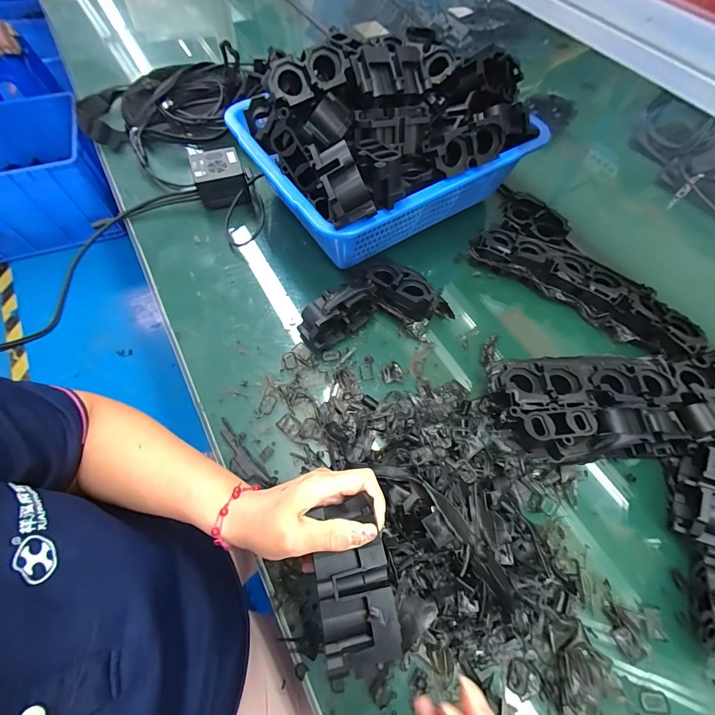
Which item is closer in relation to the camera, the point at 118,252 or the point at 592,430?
the point at 592,430

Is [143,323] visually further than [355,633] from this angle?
Yes

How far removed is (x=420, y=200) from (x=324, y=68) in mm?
203

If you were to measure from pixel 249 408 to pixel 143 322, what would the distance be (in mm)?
1239

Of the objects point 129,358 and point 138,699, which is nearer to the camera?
point 138,699

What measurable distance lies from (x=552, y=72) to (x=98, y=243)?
1.81 metres

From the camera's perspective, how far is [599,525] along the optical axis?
25.72 inches

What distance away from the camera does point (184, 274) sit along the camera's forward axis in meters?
0.52

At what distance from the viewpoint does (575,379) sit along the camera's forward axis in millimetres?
407

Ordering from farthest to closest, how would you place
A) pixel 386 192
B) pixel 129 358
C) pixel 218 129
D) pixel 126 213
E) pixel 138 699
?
pixel 129 358
pixel 218 129
pixel 126 213
pixel 386 192
pixel 138 699

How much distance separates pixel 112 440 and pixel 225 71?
759mm

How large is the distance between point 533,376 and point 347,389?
8.73 inches

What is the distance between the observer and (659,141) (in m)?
0.70

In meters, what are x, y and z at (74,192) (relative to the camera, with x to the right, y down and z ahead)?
(-1.187, -0.692, 1.455)

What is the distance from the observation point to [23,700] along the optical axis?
188 millimetres

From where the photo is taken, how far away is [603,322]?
0.48m

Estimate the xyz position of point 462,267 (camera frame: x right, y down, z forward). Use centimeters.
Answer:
(16.6, -14.3, 54.8)

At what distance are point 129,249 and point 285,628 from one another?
1.66 metres

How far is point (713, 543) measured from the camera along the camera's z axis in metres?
0.35

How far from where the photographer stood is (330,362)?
0.45 meters

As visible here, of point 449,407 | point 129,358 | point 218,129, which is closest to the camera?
point 449,407

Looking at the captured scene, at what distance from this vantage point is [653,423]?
1.226 feet

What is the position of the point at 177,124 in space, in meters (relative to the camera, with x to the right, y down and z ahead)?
(-0.350, -0.452, 0.673)
